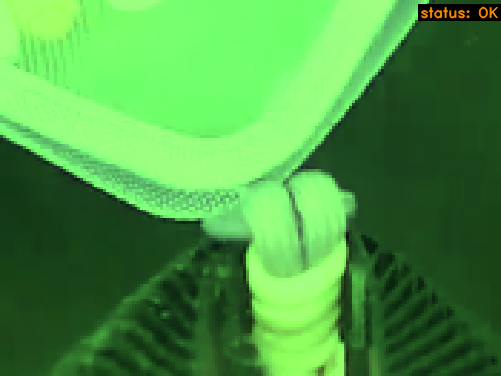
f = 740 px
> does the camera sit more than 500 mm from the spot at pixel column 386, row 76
no
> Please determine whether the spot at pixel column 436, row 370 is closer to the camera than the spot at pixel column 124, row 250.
yes
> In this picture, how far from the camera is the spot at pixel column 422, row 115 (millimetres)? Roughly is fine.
approximately 302 mm
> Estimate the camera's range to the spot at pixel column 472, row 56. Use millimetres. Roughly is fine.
approximately 303 mm
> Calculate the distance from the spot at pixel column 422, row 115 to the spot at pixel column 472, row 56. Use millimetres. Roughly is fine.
approximately 34 mm
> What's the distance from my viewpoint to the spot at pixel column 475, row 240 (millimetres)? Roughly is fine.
approximately 311 mm
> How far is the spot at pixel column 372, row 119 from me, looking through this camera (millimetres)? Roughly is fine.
approximately 298 mm
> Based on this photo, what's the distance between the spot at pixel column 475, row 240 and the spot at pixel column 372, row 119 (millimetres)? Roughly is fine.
approximately 70 mm
